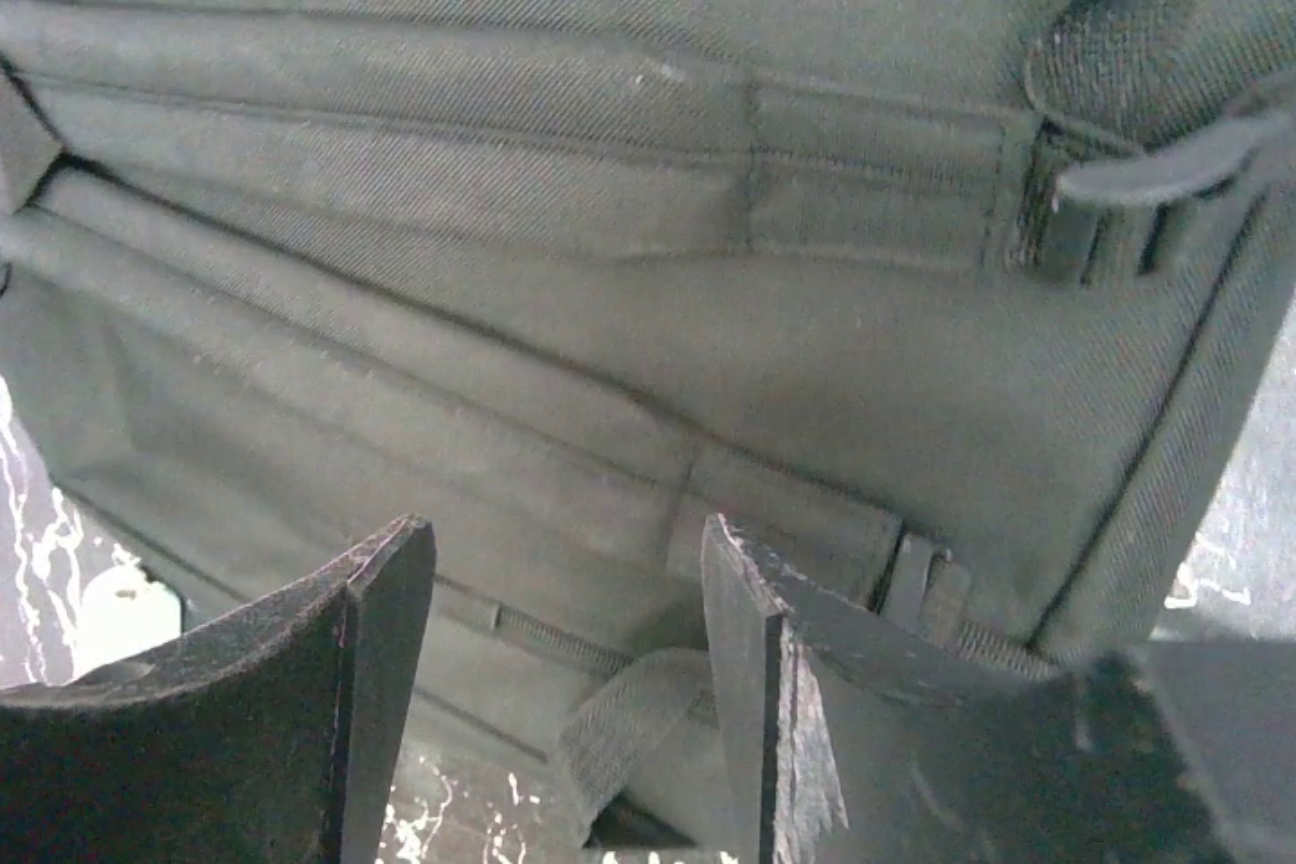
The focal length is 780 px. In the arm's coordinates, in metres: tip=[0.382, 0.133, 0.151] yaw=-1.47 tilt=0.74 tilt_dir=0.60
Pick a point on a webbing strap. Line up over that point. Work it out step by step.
Webbing strap: pixel (634, 722)
Spot straight below the gripper: (644, 471)
Gap right in the picture ≈ -0.007 m
Gap up in the picture ≈ -0.080 m
Picture right, in the arm's axes = (cos(yaw), sin(yaw)) = (cos(-1.47), sin(-1.47)) = (0.101, -0.995)
Picture up, in the arm's axes = (-sin(yaw), cos(yaw)) = (0.995, 0.101)
Move = gap right × picture right + gap up × picture up = -0.007 × (0.101, -0.995) + (-0.080) × (0.995, 0.101) = (-0.080, -0.001) m
Target = tip + move = (0.382, 0.133) + (-0.080, -0.001) = (0.302, 0.132) m
Distance to move = √((-0.080)² + (-0.001)²) = 0.080 m
Already lined up (within 0.02 m)? 0.080 ≥ 0.02, so no
